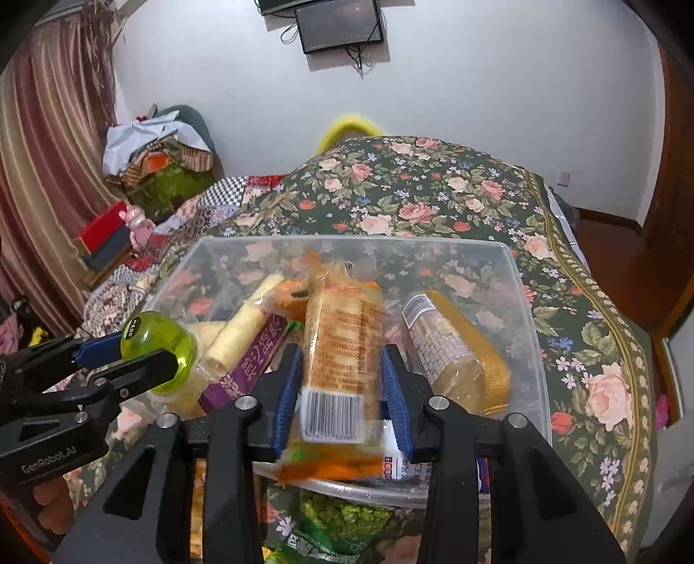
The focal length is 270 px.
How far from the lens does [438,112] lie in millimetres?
1082

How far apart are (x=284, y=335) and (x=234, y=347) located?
0.038 m

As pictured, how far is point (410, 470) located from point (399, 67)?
1.462 metres

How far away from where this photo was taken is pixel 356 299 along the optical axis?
125 mm

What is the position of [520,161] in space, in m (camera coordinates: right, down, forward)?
(1.012, -0.709, 1.123)

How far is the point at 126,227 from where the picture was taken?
2.785 feet

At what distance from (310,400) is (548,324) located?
0.229 metres

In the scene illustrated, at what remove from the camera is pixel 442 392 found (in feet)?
0.326

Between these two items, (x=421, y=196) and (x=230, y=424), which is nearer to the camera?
(x=230, y=424)

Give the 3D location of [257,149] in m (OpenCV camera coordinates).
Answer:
(-0.495, -0.840, 1.426)

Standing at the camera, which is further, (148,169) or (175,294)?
(148,169)

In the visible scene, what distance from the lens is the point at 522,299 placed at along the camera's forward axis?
12.6 centimetres

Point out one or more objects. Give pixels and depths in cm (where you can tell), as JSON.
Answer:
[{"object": "orange cracker packet", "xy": [342, 342], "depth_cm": 11.2}, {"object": "green packet", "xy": [342, 520]}, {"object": "gold-wrapped pack", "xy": [455, 351], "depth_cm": 10.7}]

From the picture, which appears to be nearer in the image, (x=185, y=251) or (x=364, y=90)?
(x=185, y=251)

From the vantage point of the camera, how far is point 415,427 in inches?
2.72

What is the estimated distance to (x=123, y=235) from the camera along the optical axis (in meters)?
0.843

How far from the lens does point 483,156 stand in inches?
19.41

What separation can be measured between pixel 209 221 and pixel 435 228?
82.4 centimetres
